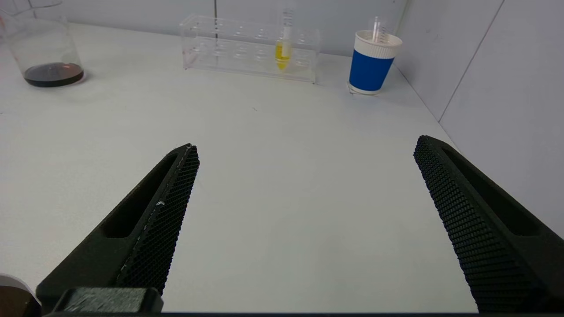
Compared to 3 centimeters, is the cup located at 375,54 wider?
Yep
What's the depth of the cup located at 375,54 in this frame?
45.6 centimeters
